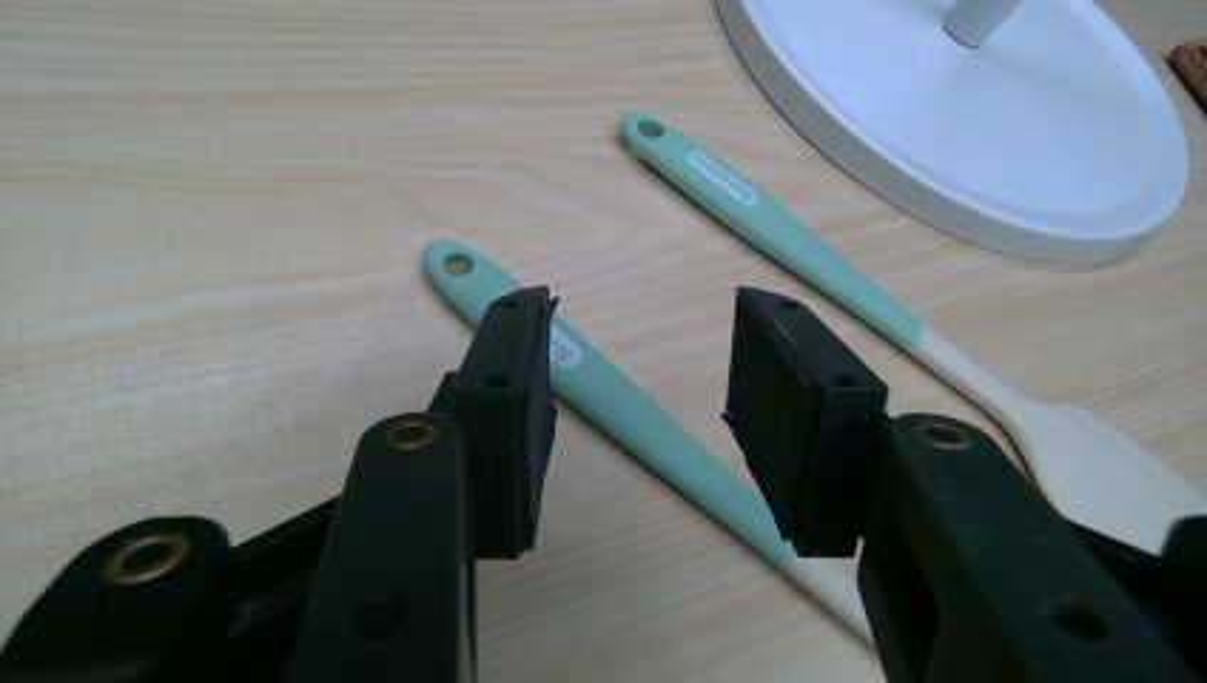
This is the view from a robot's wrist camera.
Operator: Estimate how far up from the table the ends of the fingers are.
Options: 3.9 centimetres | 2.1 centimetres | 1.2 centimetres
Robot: 3.9 centimetres
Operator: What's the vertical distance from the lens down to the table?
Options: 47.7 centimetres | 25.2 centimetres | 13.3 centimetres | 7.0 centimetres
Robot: 13.3 centimetres
